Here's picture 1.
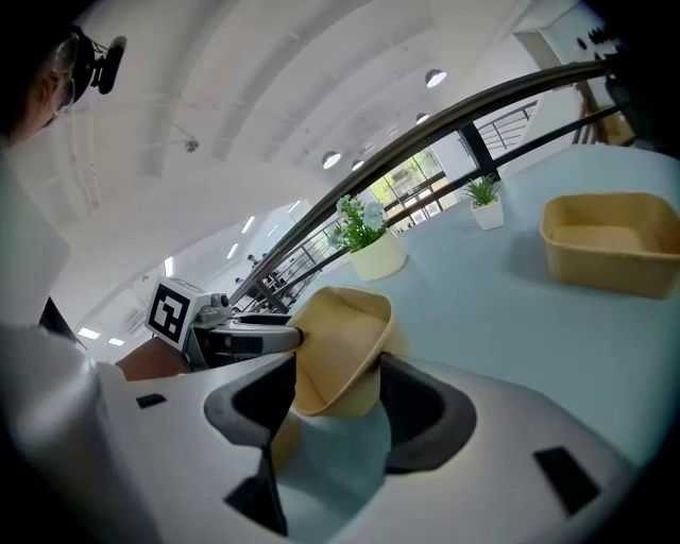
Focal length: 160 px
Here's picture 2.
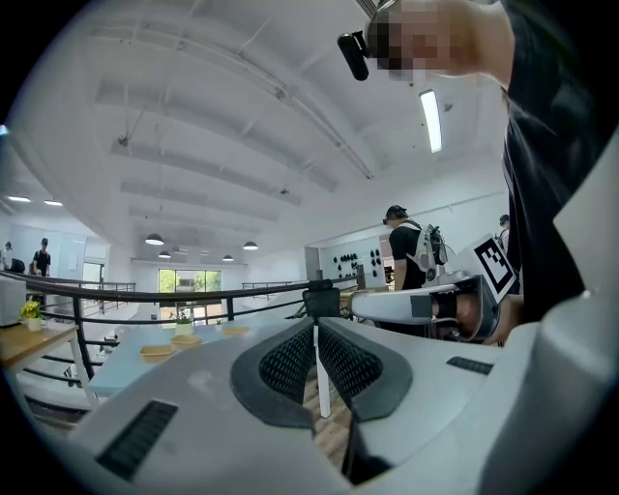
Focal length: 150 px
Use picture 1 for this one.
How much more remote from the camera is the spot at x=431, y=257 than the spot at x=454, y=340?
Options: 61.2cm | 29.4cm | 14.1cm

14.1cm

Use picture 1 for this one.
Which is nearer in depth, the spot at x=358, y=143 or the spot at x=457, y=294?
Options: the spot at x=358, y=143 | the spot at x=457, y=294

the spot at x=457, y=294

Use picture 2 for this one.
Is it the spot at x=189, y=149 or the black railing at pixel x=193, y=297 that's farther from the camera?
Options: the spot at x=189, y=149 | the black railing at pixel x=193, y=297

the spot at x=189, y=149

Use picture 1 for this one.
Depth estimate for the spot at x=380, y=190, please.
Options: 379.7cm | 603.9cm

603.9cm

